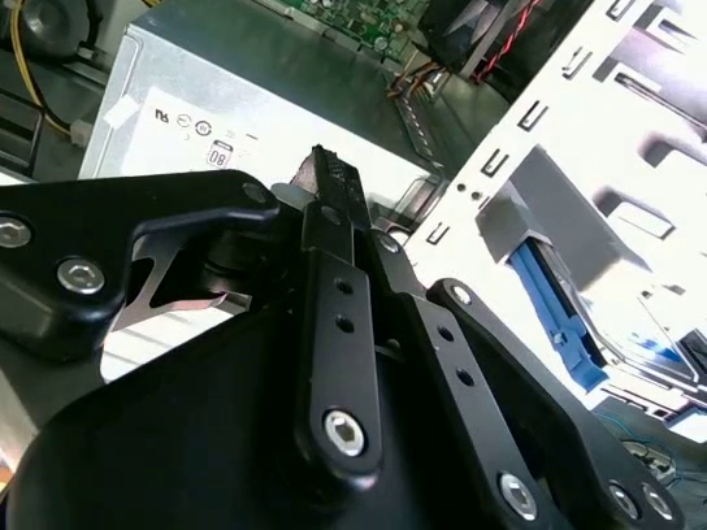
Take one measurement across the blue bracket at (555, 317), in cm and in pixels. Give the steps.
Real span ≈ 1.8 cm
Endpoints: (542, 325), (569, 310)
Span in pixels = √((569 - 542)² + (325 - 310)²) = 31 px
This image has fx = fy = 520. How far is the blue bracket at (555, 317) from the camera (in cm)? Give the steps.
Distance from the camera = focal length · real span / span in pixels = 520 · 1.8 / 31 = 30.2 cm
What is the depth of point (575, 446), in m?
0.082
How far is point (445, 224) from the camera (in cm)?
21.3
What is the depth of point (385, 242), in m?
0.124
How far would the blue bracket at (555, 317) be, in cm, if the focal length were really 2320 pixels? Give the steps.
Distance from the camera = focal length · real span / span in pixels = 2320 · 1.8 / 31 = 134.7 cm
